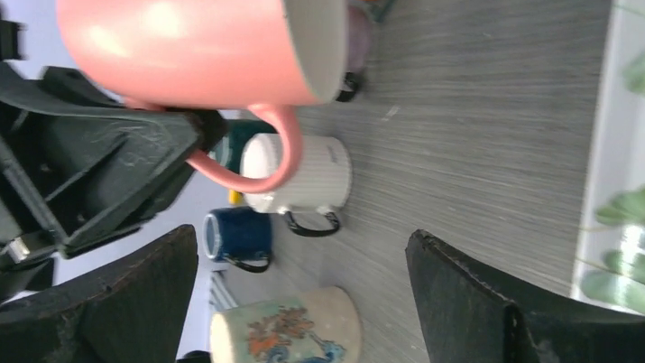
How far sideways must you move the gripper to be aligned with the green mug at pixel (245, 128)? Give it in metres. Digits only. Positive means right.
-0.084
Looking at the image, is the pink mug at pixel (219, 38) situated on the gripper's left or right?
left
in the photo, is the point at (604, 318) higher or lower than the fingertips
lower
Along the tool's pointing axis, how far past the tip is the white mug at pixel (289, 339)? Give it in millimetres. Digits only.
48
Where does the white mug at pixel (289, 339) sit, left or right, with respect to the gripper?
left
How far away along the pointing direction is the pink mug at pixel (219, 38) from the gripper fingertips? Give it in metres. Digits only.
0.034
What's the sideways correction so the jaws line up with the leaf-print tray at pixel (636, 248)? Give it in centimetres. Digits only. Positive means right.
17.3
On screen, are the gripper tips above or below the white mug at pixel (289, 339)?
above
